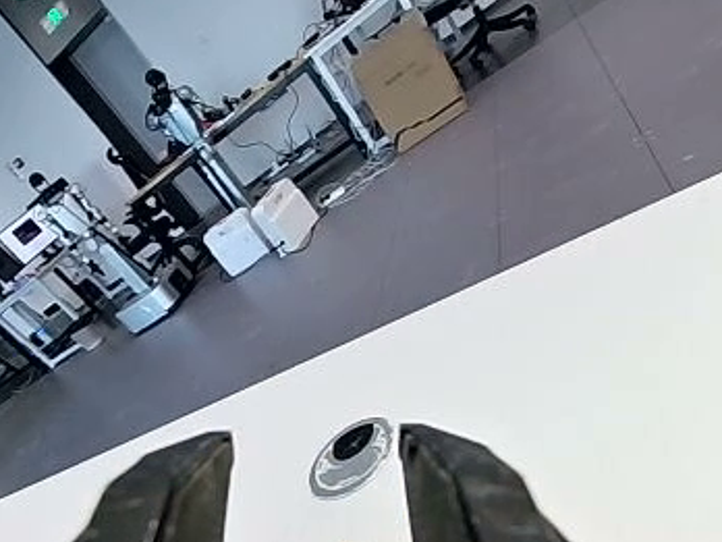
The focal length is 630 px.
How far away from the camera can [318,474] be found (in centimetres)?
33.7

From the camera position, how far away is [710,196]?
1.066ft

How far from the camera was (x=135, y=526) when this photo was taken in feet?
0.207

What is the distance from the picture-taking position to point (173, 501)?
67 millimetres

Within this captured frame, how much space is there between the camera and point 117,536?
62 mm

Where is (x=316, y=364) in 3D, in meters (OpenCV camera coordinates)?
(-0.032, 0.068, 0.448)

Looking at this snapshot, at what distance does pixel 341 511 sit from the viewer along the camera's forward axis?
301mm

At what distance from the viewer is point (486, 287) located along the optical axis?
38.4 cm

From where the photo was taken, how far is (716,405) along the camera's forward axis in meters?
0.224

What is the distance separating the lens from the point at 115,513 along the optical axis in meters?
0.066
